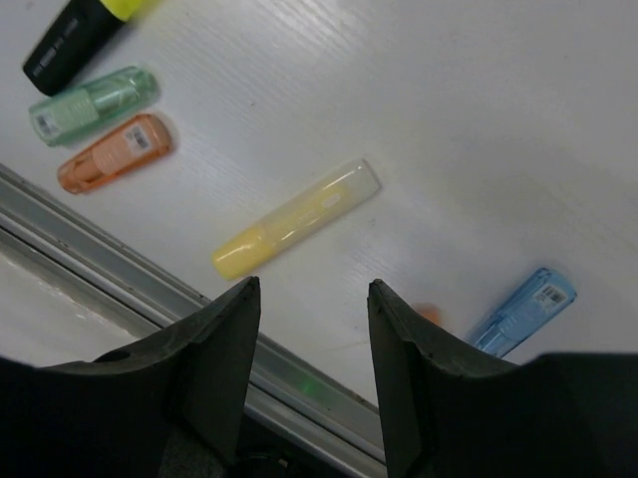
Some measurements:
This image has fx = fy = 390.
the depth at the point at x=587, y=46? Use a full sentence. The estimated depth of the point at x=587, y=46 from the camera is 19.4 cm.
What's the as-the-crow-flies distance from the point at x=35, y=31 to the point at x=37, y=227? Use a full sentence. In the real scene, the point at x=35, y=31 and the point at x=37, y=227 are separated by 13.7 cm, point to point.
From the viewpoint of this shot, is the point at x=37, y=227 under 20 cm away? no
